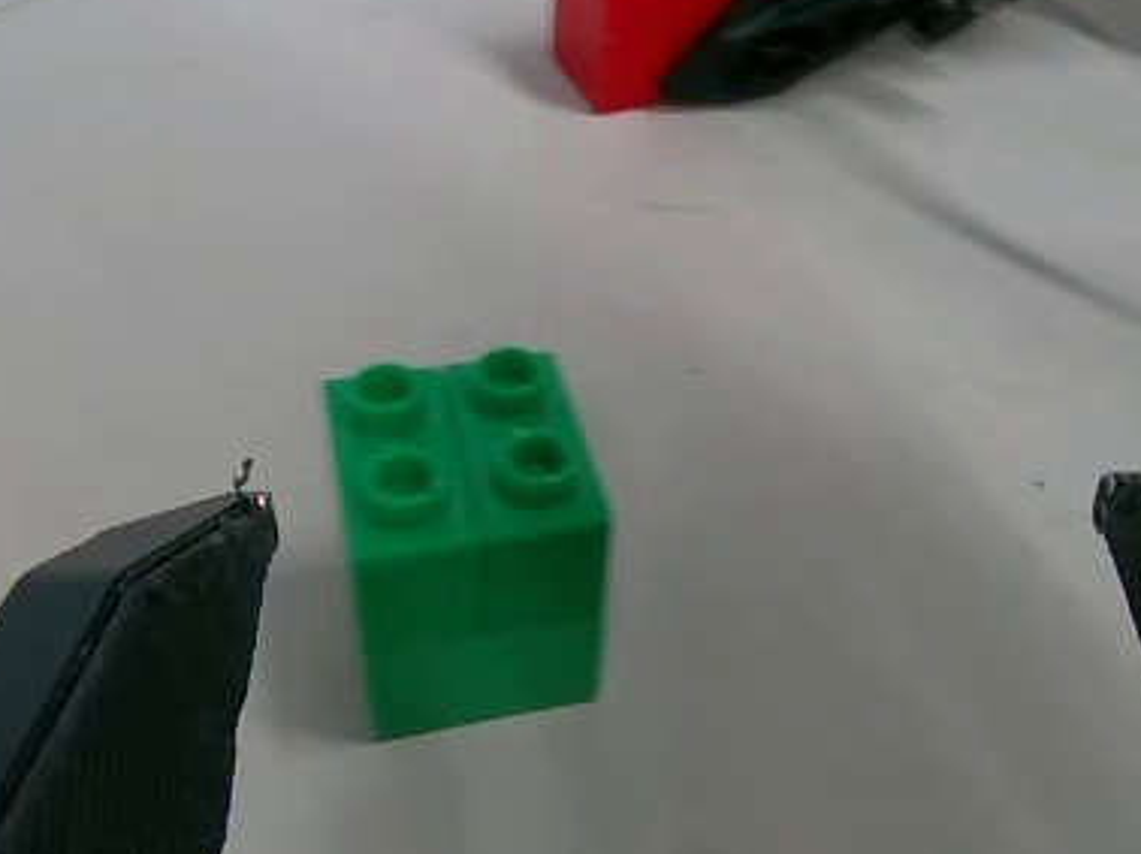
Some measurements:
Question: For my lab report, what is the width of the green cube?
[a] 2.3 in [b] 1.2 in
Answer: b

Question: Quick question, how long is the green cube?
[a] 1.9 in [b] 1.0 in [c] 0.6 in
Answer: a

